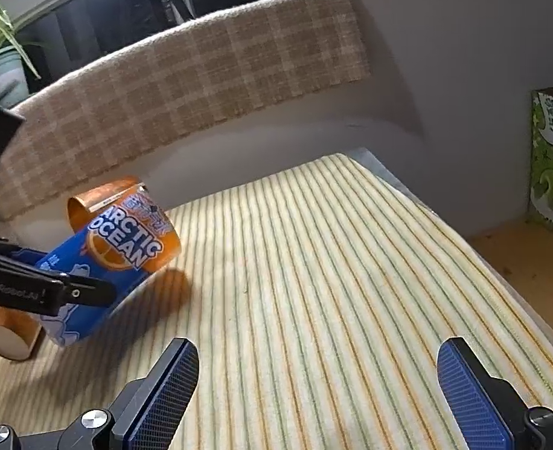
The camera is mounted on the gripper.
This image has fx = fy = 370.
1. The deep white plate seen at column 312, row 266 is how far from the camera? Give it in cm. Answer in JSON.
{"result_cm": null}
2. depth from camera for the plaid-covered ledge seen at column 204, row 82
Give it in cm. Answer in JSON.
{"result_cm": 40.4}
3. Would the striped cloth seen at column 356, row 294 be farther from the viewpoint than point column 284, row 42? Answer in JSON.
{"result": false}
